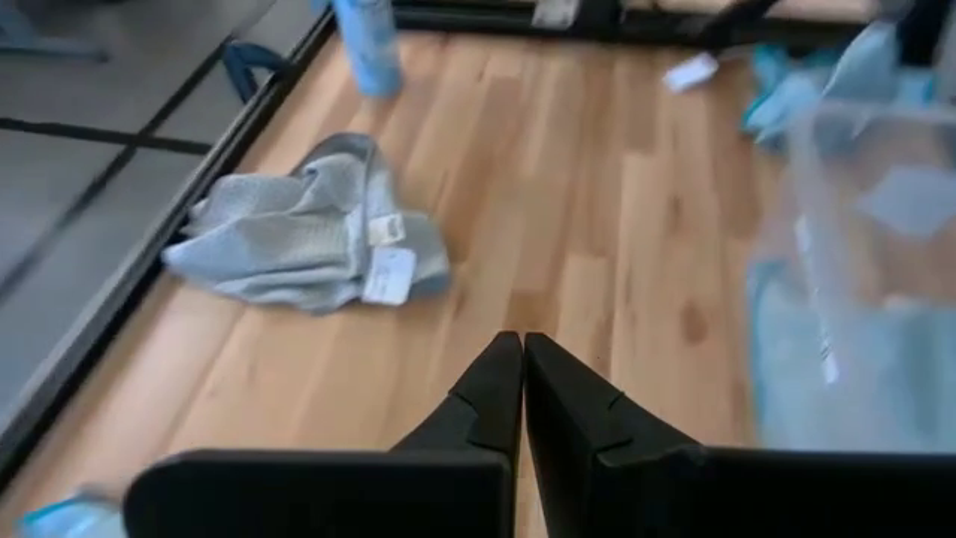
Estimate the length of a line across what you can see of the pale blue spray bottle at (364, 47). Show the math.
Physical span: about 5.8 cm
Endpoints: (347, 52), (396, 39)
Apparent span = sqrt((396 - 347)^2 + (52 - 39)^2) = 51 px
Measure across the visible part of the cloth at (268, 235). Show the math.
Physical span: about 22.0 cm
Endpoints: (163, 255), (406, 209)
Apparent span = sqrt((406 - 163)^2 + (255 - 209)^2) = 247 px
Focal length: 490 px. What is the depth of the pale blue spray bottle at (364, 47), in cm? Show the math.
Depth = focal length * physical span / apparent span = 490 * 5.8 / 51 = 55.7 cm
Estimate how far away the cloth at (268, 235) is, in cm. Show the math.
Depth = focal length * physical span / apparent span = 490 * 22.0 / 247 = 43.6 cm
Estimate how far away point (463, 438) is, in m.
0.061
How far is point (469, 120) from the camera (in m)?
0.557
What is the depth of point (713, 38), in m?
0.603
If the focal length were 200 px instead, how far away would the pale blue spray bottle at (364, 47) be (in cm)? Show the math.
Depth = focal length * physical span / apparent span = 200 * 5.8 / 51 = 22.7 cm
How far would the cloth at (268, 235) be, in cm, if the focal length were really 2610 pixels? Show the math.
Depth = focal length * physical span / apparent span = 2610 * 22.0 / 247 = 232.5 cm
